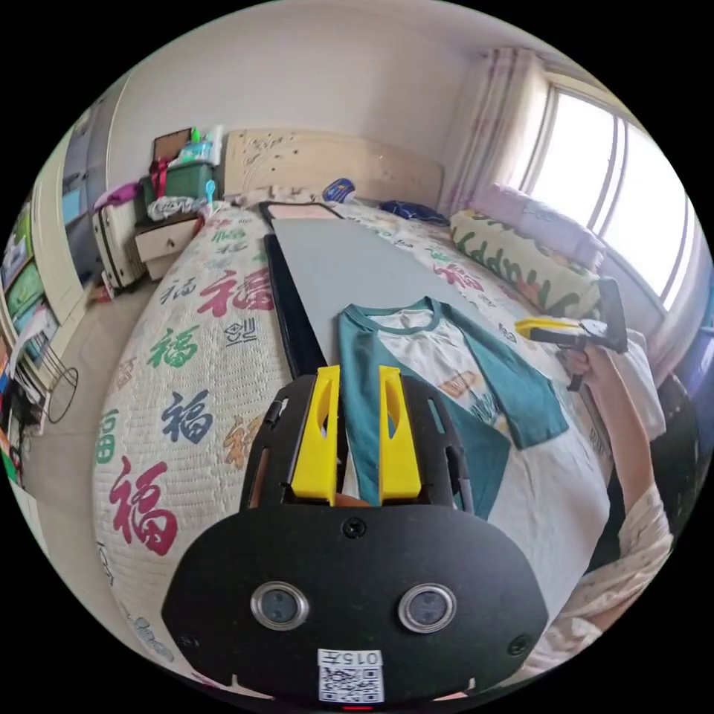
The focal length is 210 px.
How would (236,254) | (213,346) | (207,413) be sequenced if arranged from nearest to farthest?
1. (207,413)
2. (213,346)
3. (236,254)

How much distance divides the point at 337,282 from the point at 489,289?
0.984m

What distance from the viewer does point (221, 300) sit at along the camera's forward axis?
60.5cm

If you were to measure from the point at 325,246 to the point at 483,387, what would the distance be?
0.964 meters

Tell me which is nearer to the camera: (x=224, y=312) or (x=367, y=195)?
(x=224, y=312)

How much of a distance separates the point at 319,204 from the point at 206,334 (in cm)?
199.2

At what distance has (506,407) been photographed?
0.476m

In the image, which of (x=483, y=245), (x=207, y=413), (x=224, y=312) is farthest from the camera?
(x=483, y=245)

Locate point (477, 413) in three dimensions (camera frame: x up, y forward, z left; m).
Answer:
(-0.119, 0.453, -0.281)

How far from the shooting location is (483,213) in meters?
1.512

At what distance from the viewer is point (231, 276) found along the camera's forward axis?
2.340ft

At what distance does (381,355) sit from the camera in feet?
1.634

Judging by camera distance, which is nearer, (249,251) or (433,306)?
(433,306)

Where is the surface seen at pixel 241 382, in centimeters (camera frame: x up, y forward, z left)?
(-4.0, 41.6, 26.3)

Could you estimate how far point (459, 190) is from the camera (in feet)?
6.918

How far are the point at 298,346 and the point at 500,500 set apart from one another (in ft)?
1.890

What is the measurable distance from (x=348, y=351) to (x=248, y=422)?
0.883ft

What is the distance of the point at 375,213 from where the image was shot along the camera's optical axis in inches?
76.44

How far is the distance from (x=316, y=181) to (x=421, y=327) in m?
2.653

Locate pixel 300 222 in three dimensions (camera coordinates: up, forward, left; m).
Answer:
(1.013, 1.260, 0.435)

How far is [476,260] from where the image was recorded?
157.2 centimetres

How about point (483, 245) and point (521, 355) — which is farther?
point (483, 245)

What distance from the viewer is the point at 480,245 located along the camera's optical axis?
4.809 feet
